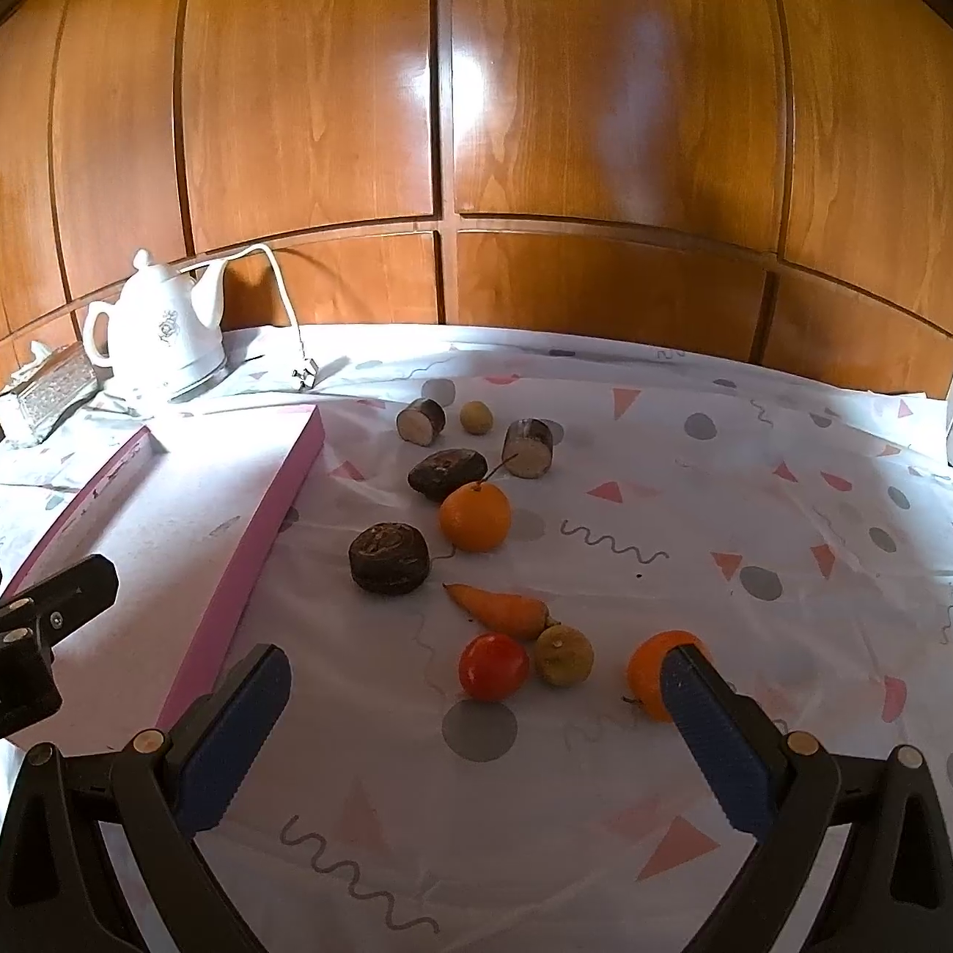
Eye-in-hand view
If an outpainting tool extended the scene outward past the white kettle, away from the red tomato located at (493, 663), which border would grow, left or right? Format: JSON
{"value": "left"}
Going left to right through the image, is the white kettle the first of the red tomato located at (493, 663) and the white kettle you would count? Format: JSON
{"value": "yes"}
Consider two claims. First: the white kettle is farther from the lens than the red tomato located at (493, 663). Second: the red tomato located at (493, 663) is farther from the lens than the white kettle. Which one is correct, the first claim or the second claim? Format: JSON
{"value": "the first claim"}
